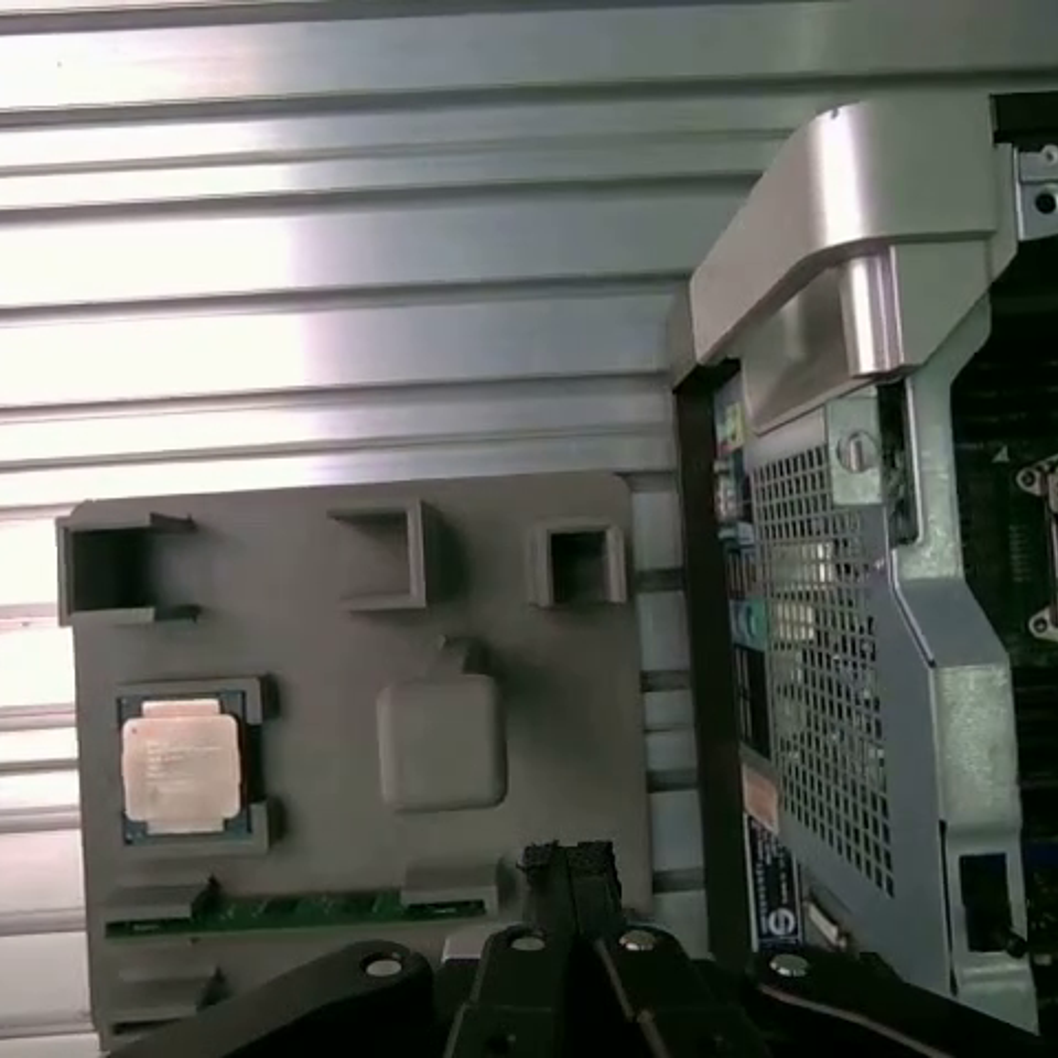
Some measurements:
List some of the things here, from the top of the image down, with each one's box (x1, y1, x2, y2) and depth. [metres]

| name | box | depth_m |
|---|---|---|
| silver computer case | [683, 95, 1036, 1027] | 0.192 |
| silver CPU processor | [121, 697, 242, 835] | 0.321 |
| green RAM module | [106, 890, 485, 939] | 0.320 |

